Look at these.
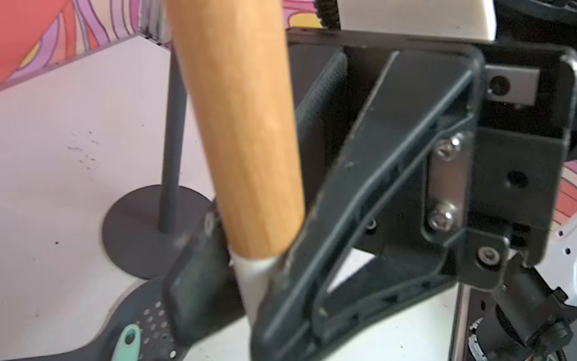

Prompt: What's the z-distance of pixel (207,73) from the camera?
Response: Roughly 6.6cm.

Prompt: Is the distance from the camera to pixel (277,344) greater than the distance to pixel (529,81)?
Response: No.

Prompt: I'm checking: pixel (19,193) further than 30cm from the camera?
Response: Yes.

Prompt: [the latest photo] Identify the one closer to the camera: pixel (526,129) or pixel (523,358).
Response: Pixel (526,129).

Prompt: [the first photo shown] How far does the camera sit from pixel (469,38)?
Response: Roughly 11.9cm.

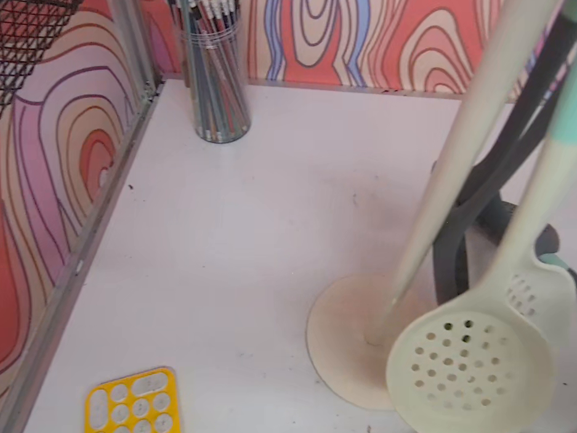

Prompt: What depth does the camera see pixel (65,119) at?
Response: Roughly 50.6cm.

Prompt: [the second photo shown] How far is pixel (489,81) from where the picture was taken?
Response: Roughly 20.4cm.

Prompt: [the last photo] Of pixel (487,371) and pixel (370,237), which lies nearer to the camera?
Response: Pixel (487,371).

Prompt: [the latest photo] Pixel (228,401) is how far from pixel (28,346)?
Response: Roughly 25.0cm.

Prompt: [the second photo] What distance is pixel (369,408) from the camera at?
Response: Roughly 38.1cm.

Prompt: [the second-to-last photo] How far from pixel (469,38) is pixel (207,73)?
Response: Roughly 8.8cm.

